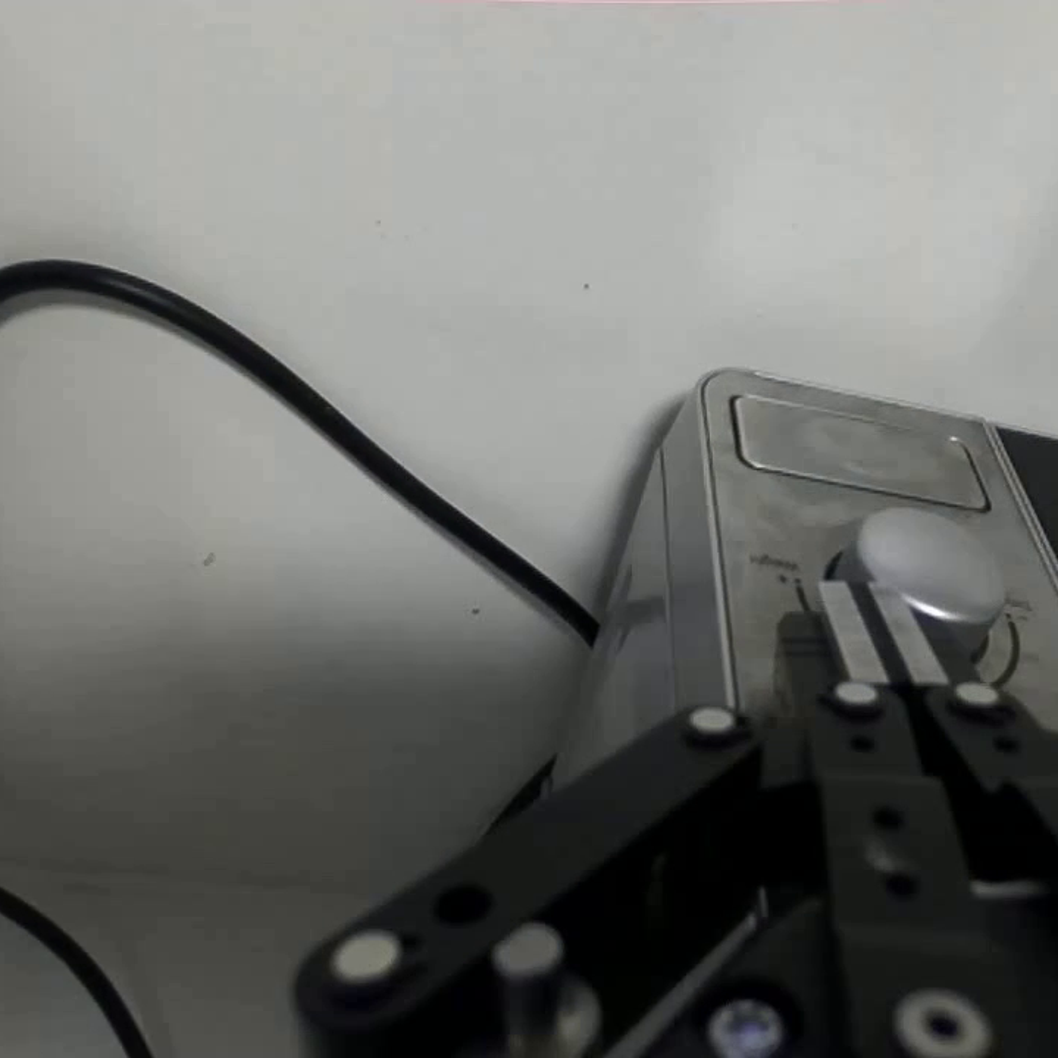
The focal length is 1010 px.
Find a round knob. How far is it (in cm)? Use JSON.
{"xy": [919, 553], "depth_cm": 18.8}
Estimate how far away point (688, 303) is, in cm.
24.9
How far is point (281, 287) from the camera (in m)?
0.242
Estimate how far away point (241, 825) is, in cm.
39.8
